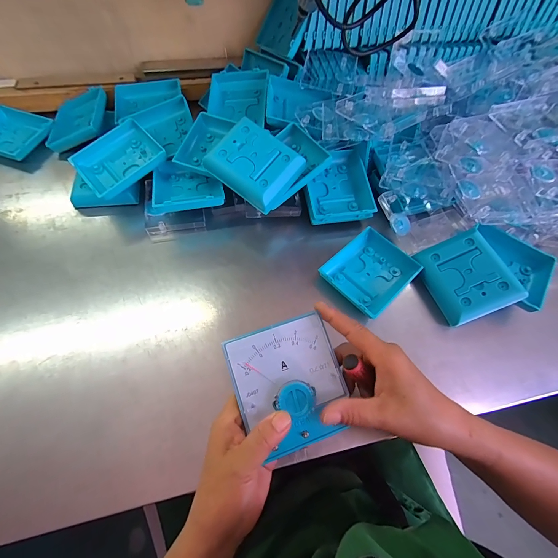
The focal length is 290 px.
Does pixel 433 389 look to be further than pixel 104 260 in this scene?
No

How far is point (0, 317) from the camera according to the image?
0.353 m

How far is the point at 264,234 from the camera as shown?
45.1 cm

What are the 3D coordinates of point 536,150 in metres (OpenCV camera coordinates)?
(0.365, -0.183, 0.407)

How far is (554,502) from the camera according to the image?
23.6 cm

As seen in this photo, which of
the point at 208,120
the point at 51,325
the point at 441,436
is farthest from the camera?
the point at 208,120

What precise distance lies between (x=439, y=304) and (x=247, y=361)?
0.902 feet

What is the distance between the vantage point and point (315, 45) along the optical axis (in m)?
0.489

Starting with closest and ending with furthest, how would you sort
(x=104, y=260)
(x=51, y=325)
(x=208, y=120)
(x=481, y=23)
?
(x=51, y=325) → (x=104, y=260) → (x=208, y=120) → (x=481, y=23)

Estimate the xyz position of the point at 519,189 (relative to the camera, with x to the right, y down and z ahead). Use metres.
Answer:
(0.340, -0.126, 0.406)

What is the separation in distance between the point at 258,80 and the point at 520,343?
0.544 metres

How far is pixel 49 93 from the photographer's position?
0.503m

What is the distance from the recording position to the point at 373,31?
48.6 cm

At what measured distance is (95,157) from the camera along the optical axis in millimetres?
433

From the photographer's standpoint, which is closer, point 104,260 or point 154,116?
point 104,260

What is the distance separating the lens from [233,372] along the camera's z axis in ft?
0.861

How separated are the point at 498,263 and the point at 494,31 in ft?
1.475

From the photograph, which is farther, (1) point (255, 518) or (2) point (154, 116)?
(2) point (154, 116)

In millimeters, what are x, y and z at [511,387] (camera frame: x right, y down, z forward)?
(287, 134, 354)

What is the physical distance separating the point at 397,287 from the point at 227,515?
0.317m

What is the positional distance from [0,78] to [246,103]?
17.57 inches

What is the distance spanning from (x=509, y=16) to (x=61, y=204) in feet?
2.661

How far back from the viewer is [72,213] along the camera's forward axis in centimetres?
43.5
